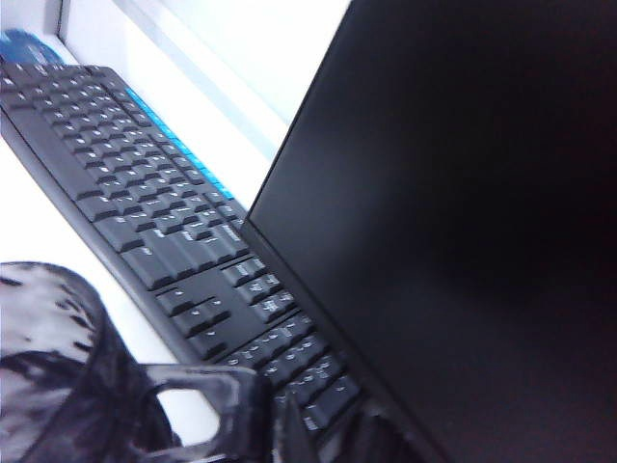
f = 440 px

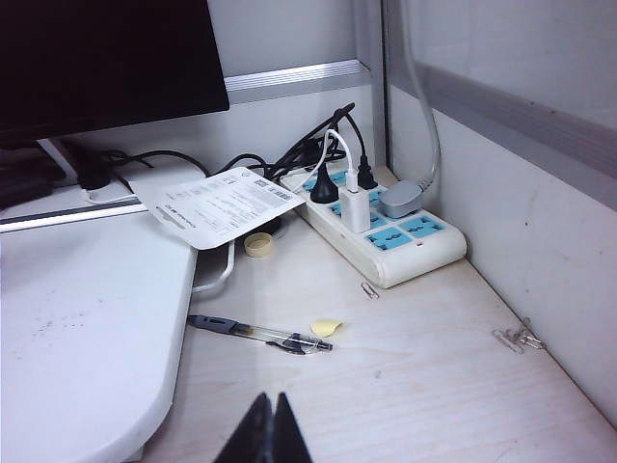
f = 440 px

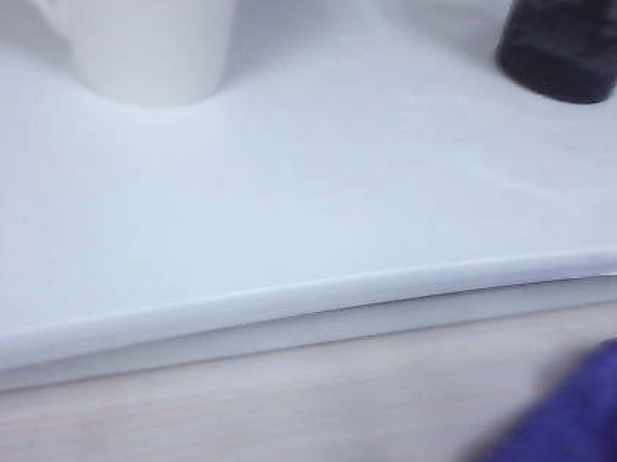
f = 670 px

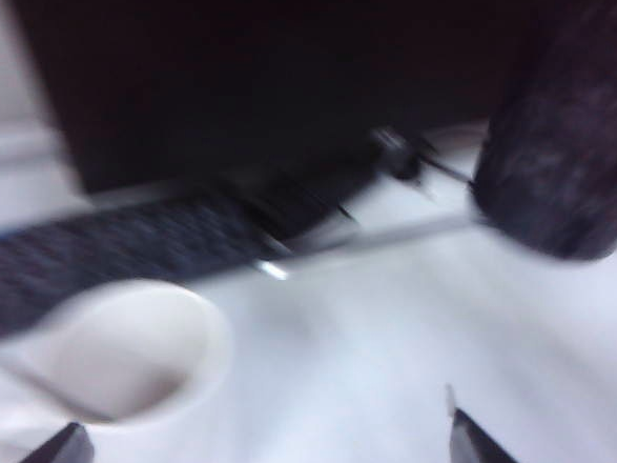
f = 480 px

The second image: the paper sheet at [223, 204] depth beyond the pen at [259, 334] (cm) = 10.1
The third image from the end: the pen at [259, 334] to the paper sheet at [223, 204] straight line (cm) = 16.2
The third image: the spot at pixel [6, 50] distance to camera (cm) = 32.1
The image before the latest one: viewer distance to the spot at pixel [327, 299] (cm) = 24.1
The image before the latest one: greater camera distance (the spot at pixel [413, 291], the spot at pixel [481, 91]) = spot at pixel [481, 91]
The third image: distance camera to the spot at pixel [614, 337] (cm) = 29.2
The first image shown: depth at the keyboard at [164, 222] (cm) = 36.1
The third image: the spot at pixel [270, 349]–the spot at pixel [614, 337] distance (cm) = 15.3
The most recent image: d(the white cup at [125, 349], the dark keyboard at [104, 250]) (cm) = 18.2
